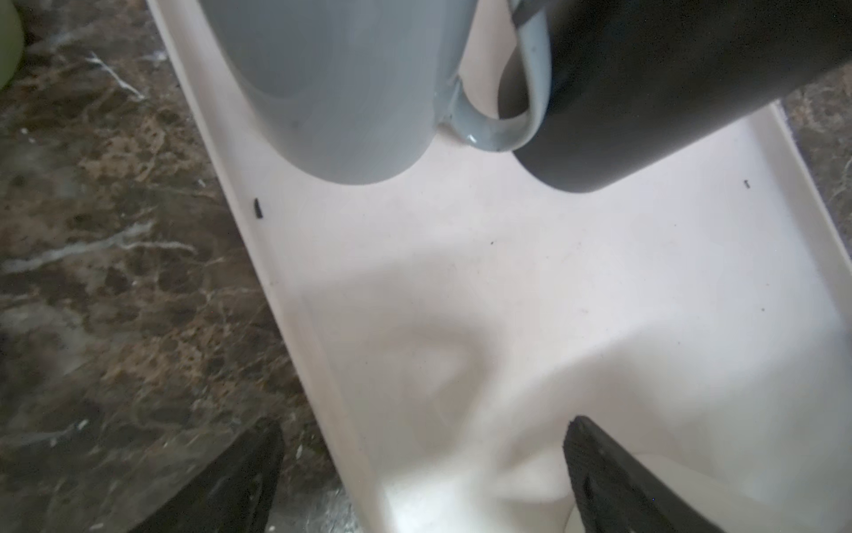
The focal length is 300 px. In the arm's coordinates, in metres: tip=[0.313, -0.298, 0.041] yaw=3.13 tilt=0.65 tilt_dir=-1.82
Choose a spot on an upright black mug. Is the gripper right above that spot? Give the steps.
Upright black mug: pixel (668, 92)
Where the gripper would land: (406, 412)
Offset right in the picture: about 0.066 m
Offset up in the picture: about 0.095 m
Picture right, in the arm's axes = (cos(yaw), sin(yaw)) = (cos(3.13), sin(3.13)) = (-1.000, 0.012)
Picture up, in the arm's axes = (-sin(yaw), cos(yaw)) = (-0.012, -1.000)
Move = offset right * picture right + offset up * picture up = 0.066 * (-1.000, 0.012) + 0.095 * (-0.012, -1.000) = (-0.067, -0.094) m
Target = tip + move = (0.313, -0.298) + (-0.067, -0.094) = (0.246, -0.392) m
Distance to move = sqrt((-0.067)^2 + (-0.094)^2) = 0.115 m
Lined up (within 0.02 m)? 0.115 >= 0.02, so no
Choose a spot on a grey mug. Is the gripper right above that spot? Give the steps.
Grey mug: pixel (332, 92)
Where the gripper would land: (406, 412)
Offset right in the picture: about -0.029 m
Offset up in the picture: about 0.092 m
Picture right, in the arm's axes = (cos(yaw), sin(yaw)) = (cos(3.13), sin(3.13)) = (-1.000, 0.012)
Picture up, in the arm's axes = (-sin(yaw), cos(yaw)) = (-0.012, -1.000)
Move = offset right * picture right + offset up * picture up = -0.029 * (-1.000, 0.012) + 0.092 * (-0.012, -1.000) = (0.028, -0.092) m
Target = tip + move = (0.313, -0.298) + (0.028, -0.092) = (0.341, -0.390) m
Distance to move = sqrt(0.028^2 + (-0.092)^2) = 0.096 m
Lined up (within 0.02 m)? 0.096 >= 0.02, so no
